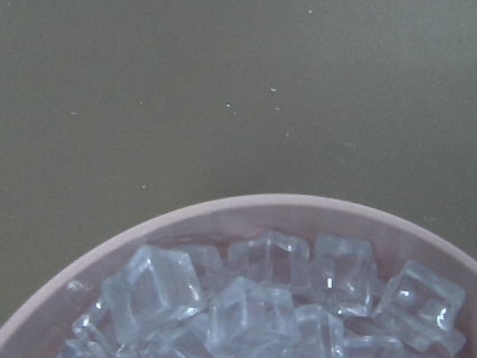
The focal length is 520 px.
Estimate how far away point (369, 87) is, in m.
0.28
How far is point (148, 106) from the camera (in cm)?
25.7
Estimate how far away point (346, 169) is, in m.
0.27
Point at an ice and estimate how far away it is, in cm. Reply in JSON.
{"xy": [252, 316], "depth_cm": 17.6}
